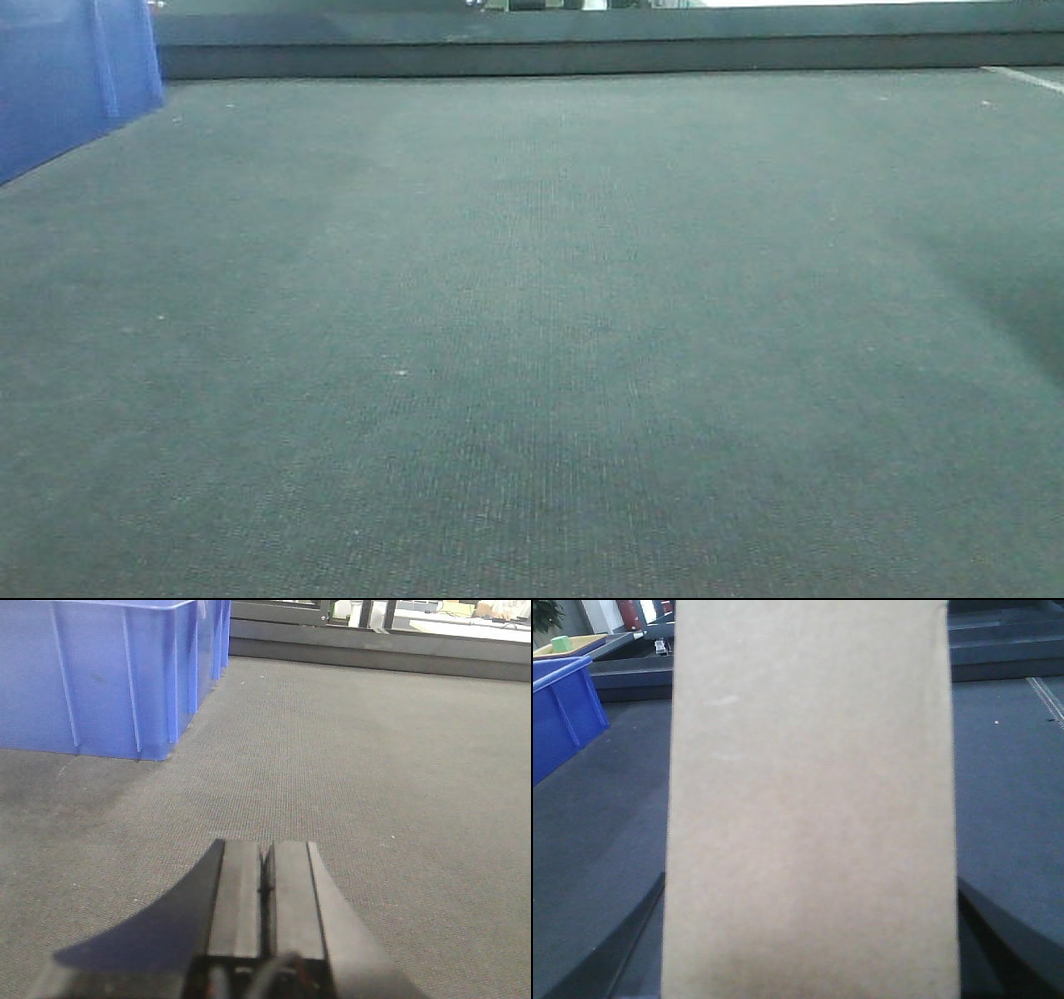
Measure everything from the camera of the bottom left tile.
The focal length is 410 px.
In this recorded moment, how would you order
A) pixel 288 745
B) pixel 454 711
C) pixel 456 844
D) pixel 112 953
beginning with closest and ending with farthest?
1. pixel 112 953
2. pixel 456 844
3. pixel 288 745
4. pixel 454 711

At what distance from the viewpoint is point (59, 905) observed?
267 millimetres

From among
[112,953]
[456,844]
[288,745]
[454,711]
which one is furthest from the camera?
[454,711]

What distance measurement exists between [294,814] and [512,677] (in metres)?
0.870

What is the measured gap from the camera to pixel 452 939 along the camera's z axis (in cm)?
27.3

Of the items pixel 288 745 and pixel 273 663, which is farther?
pixel 273 663

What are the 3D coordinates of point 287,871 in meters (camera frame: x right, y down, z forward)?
(0.008, 0.021, 0.097)

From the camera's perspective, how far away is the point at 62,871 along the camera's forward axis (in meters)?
0.294

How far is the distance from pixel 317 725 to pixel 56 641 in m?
0.359

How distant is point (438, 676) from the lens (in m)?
0.978

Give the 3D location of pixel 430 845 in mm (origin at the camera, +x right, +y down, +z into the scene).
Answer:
(154, 56, 363)

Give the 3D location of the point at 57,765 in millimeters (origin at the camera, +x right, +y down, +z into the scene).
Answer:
(-211, -17, 442)

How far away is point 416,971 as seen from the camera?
0.824 feet

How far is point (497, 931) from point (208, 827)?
0.227 meters

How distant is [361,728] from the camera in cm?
61.8

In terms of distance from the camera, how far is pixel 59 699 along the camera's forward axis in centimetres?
42.7

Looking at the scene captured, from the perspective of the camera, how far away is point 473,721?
707 mm

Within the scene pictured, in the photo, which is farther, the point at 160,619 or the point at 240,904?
the point at 160,619

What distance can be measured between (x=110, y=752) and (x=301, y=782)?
0.686ft

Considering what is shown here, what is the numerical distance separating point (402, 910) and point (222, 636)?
638mm

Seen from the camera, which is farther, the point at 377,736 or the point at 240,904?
the point at 377,736

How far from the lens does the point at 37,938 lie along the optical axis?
0.249 metres
